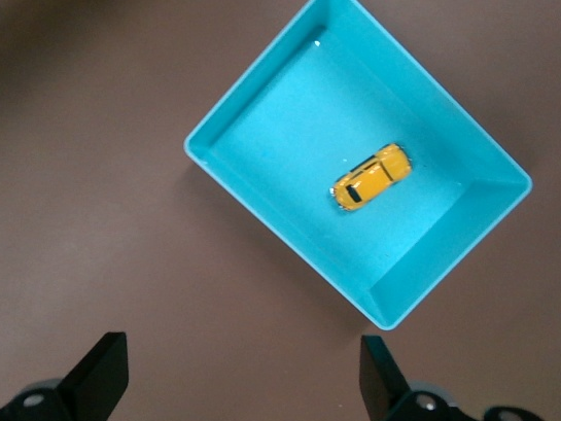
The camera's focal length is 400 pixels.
Prompt: how about pixel (254, 307), is it farther than 52 inches from the camera
Write 1 for yes and 0 for no.
Response: 0

Prompt: What depth does the camera see pixel (34, 340) at (inches)?
Response: 22.3 inches

Prompt: Would you say pixel (442, 184) sits under 49 inches away from the camera? Write 1 for yes and 0 for no.
Response: 1

Prompt: Give the depth of pixel (33, 238) relative to the camera. Answer in inches.
Response: 21.4 inches

Prompt: how far away is pixel (536, 349) from pixel (340, 411)
Answer in inches.
Response: 12.0 inches

Prompt: At what distance from the camera does pixel (536, 349) appear (inches)?
Response: 23.4 inches

Prompt: How far is pixel (33, 238) away from pixel (442, 184) (inches)?
Response: 22.5 inches

